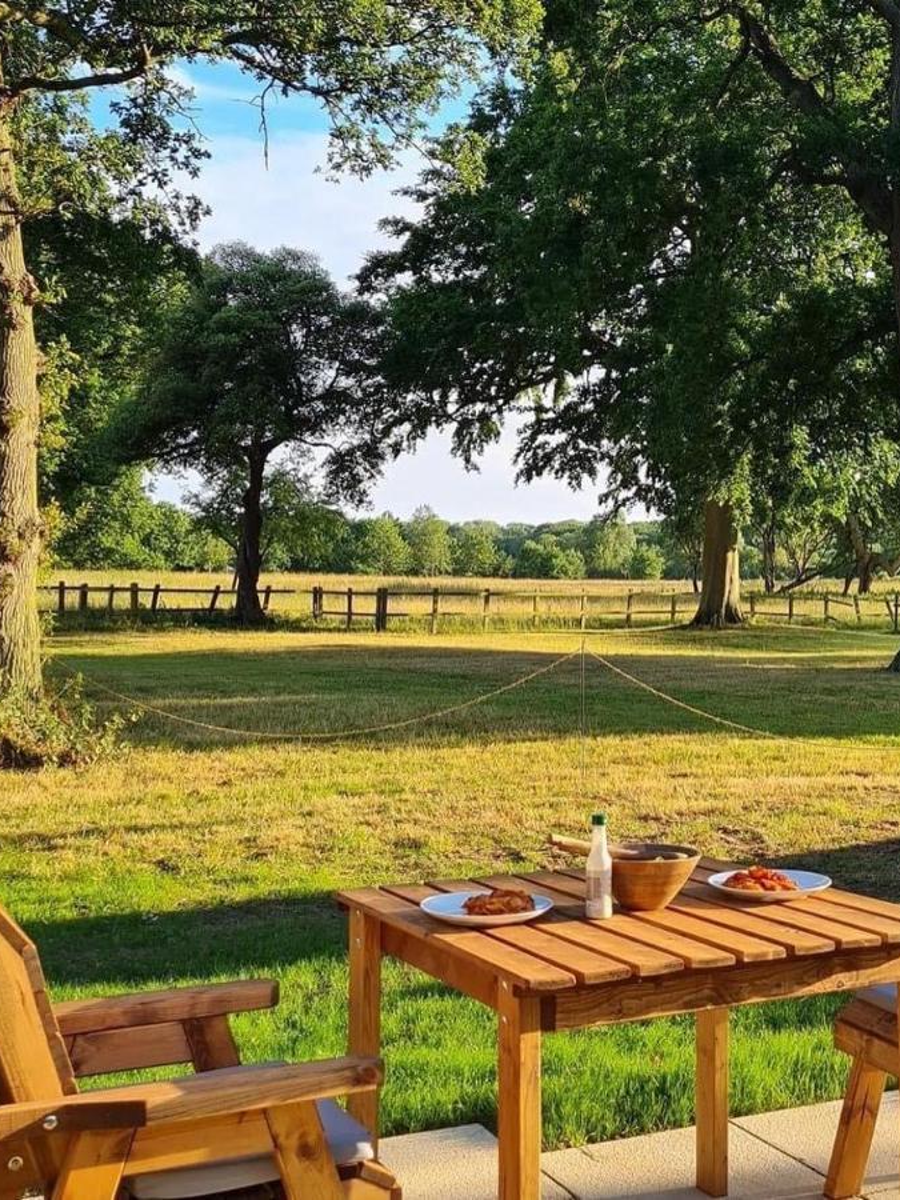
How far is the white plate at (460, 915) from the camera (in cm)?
330.5
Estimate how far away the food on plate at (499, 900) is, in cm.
332.2
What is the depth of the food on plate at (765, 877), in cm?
357.8
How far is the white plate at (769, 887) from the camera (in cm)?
359.4
